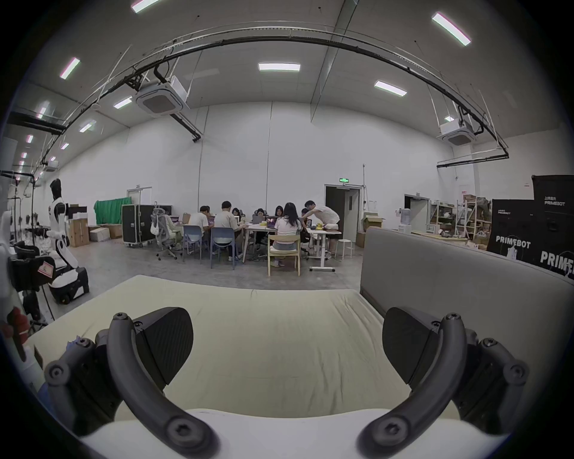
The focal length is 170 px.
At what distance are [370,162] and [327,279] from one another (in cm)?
529.9

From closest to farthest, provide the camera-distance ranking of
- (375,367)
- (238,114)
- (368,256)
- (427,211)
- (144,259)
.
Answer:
1. (375,367)
2. (368,256)
3. (144,259)
4. (238,114)
5. (427,211)

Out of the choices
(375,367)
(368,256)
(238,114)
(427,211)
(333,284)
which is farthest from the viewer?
(427,211)

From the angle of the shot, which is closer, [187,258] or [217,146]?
[187,258]

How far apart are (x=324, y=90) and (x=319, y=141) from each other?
1938 millimetres

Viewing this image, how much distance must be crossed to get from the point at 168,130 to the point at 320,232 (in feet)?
23.812

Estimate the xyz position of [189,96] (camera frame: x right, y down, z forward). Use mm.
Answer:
(-3539, -4854, 4220)

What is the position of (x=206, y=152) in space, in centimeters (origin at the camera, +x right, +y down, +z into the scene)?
(-295.2, -286.9, 542.9)

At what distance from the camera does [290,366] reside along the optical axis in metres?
0.531

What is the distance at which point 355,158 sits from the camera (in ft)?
18.884

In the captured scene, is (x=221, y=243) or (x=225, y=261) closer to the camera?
(x=221, y=243)

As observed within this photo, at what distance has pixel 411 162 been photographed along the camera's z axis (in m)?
5.875

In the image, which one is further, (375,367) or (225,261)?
(225,261)

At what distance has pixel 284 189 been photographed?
226.84 inches

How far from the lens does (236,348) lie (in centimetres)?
61.1

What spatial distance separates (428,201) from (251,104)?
8.987 m

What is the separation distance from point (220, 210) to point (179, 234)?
7.627 ft

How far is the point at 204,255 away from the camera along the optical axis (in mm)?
3778

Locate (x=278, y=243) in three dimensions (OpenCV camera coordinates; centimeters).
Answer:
(-14.5, 23.6, 286.6)

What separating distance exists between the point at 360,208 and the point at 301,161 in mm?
2805

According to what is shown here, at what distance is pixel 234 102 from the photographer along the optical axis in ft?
17.237

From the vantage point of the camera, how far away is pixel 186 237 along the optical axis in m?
3.248

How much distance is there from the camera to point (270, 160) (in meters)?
5.619
